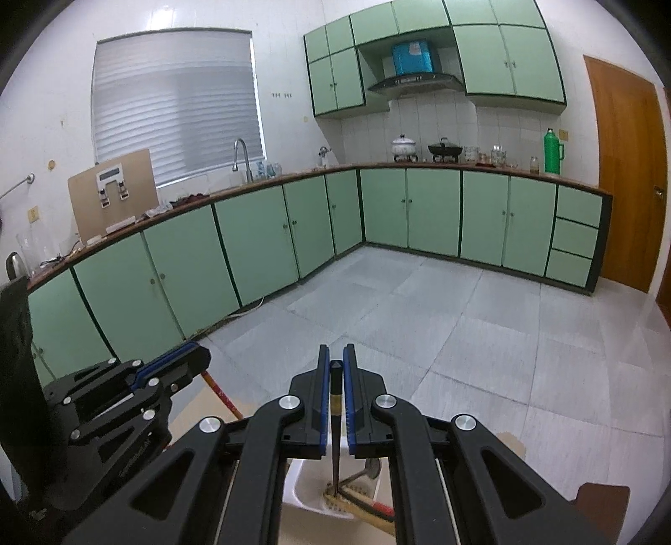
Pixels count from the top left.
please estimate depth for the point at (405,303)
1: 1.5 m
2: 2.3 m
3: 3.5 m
1
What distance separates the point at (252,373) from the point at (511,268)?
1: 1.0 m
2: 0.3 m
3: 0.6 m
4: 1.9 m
4
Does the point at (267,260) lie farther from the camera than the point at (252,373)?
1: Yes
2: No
1
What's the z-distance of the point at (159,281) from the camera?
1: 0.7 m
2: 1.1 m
2
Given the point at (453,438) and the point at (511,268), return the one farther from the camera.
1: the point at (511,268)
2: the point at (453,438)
1
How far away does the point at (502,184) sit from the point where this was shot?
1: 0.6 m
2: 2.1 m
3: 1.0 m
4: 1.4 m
4
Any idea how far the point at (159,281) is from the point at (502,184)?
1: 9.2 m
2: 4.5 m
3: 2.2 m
3
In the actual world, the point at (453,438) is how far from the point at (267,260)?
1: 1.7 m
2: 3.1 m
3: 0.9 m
1
